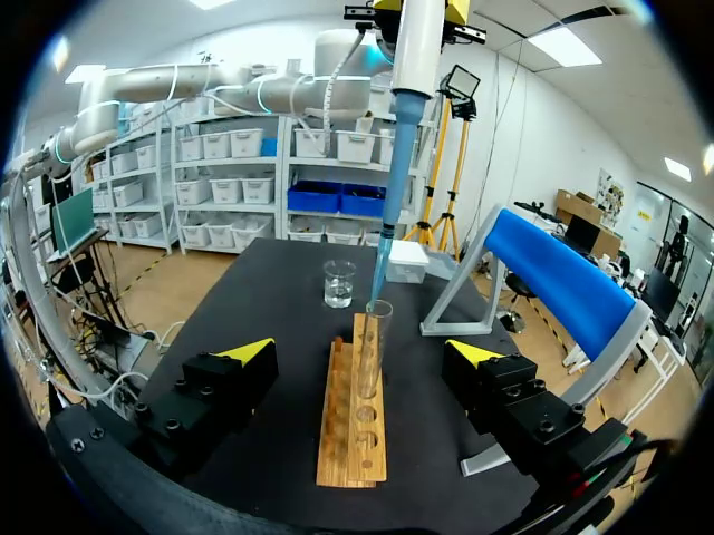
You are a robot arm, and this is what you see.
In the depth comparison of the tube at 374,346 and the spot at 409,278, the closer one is the tube at 374,346.
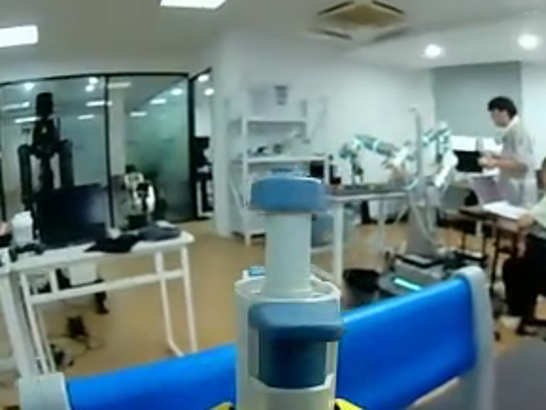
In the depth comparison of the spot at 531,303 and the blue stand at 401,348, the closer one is the blue stand at 401,348.
